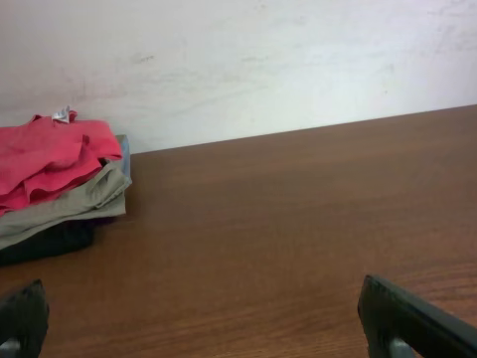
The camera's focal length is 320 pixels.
Tell me the gap between the fingertips and the red cloth at (x=11, y=170). Give it in metres. -> 0.370 metres.
